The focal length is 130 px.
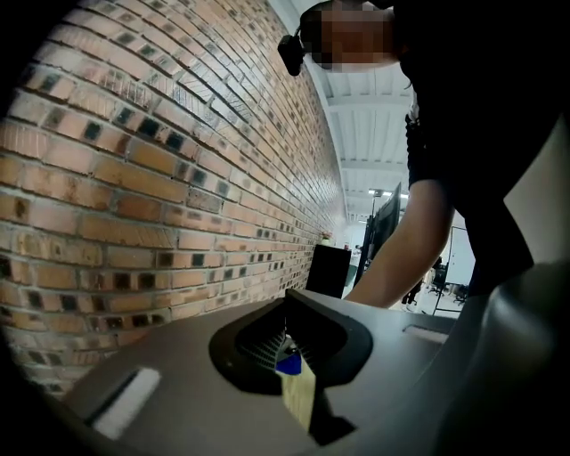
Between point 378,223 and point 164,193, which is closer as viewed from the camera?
point 164,193

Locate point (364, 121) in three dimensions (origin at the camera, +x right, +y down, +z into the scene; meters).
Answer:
(1.254, -1.654, 1.630)

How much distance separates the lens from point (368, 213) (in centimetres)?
445.2

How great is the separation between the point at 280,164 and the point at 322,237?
1437mm

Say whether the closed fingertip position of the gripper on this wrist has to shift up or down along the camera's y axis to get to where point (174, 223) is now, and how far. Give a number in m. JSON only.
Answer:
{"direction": "up", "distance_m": 0.058}

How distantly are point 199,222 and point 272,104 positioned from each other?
0.64m

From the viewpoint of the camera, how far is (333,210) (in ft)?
7.83

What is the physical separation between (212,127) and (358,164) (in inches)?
128.19

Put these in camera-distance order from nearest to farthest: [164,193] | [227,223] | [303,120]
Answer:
[164,193], [227,223], [303,120]

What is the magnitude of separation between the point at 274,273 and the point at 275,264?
2.46 inches

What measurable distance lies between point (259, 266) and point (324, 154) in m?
1.40

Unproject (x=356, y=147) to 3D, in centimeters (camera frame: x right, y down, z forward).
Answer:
(143.7, -158.6, 230.8)

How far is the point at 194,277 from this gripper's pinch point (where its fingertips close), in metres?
0.41

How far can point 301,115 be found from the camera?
2.630 feet

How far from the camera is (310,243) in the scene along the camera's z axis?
1424 millimetres

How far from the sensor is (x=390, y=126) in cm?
152.4

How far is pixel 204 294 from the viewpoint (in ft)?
1.32

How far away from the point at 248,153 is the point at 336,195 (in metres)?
2.26

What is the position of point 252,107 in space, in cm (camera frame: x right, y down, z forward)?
(-13.6, -48.8, 43.9)

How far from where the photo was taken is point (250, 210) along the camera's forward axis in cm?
55.6

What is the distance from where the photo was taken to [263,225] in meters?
0.65

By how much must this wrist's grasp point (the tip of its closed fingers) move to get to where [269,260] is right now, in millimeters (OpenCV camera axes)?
(-100, 146, 642)

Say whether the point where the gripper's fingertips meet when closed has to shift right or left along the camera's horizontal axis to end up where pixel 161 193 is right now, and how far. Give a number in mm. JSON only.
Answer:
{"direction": "left", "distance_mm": 314}

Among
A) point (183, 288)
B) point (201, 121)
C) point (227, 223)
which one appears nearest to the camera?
point (201, 121)

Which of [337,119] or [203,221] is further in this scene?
[337,119]

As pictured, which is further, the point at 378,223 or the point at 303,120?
the point at 378,223

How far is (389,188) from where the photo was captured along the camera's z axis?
332.5 centimetres
